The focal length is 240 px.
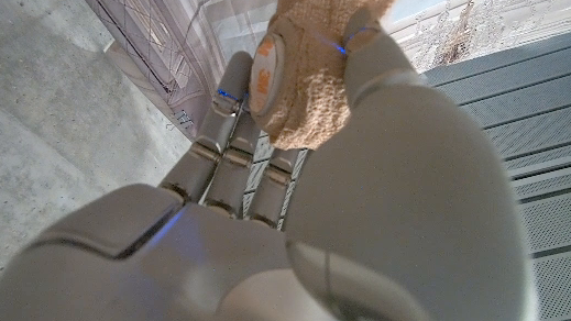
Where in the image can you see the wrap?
[317, 50]

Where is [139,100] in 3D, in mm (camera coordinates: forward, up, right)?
(731, 171, -452)

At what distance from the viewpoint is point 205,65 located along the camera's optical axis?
0.582 meters

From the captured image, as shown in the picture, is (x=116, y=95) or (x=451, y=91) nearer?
(x=116, y=95)

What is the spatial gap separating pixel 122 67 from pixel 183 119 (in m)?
0.187

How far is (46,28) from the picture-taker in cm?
47.3

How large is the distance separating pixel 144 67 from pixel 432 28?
2.150 ft

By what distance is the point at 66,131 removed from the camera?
462mm

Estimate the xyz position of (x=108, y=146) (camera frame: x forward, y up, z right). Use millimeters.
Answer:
(560, 31, -423)

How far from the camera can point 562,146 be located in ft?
4.054

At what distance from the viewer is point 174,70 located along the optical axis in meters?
0.587

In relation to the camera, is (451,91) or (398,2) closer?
(398,2)

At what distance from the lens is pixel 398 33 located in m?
0.540

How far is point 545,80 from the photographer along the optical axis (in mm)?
1466

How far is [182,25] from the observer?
1.715 feet

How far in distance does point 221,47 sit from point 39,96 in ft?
1.163

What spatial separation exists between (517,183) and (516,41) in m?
0.854

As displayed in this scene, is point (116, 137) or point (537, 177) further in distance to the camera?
point (537, 177)
